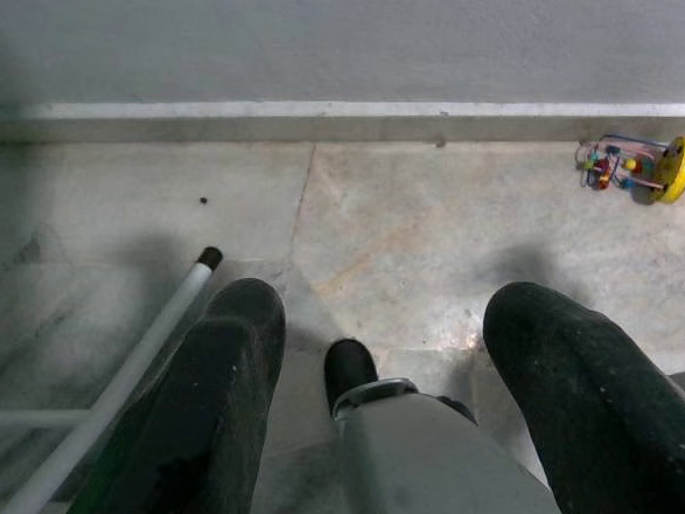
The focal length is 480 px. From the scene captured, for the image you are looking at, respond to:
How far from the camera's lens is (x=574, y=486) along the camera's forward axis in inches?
2.78

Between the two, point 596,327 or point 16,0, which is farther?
point 16,0

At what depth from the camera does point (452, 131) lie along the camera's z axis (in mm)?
644

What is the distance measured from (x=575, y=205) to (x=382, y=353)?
339mm

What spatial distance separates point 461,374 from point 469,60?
1.275ft

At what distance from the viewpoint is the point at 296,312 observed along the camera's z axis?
0.651 m

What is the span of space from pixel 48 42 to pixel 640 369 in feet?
1.896

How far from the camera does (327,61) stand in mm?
500

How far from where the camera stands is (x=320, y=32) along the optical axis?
17.76 inches

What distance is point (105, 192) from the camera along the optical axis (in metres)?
0.684

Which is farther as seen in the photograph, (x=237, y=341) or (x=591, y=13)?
(x=591, y=13)

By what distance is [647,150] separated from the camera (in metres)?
0.640

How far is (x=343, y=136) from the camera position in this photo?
0.662 meters

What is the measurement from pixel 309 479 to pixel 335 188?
39.0 centimetres

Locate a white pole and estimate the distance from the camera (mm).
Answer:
(121, 390), 529 mm

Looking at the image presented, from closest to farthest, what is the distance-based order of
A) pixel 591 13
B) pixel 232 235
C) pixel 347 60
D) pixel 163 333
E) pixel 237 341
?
pixel 237 341
pixel 591 13
pixel 347 60
pixel 163 333
pixel 232 235

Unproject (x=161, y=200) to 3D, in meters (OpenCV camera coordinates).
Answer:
(-0.255, -0.079, 0.679)

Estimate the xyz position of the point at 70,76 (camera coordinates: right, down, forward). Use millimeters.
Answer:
(-307, -204, 543)
